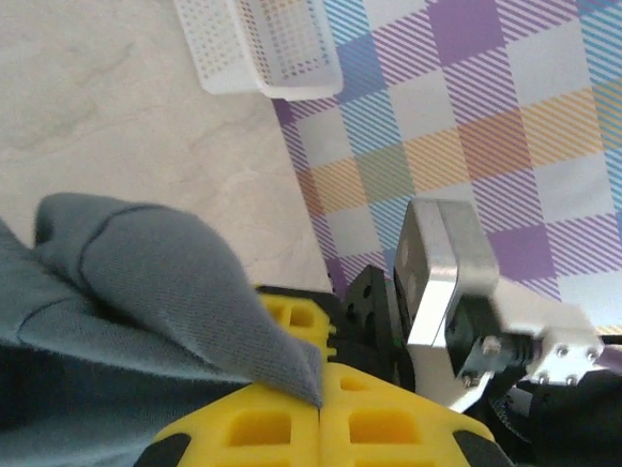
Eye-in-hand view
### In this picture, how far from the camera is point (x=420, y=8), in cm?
~59.3 centimeters

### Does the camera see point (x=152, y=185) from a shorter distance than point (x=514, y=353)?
Nope

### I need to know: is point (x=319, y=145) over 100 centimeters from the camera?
Nope

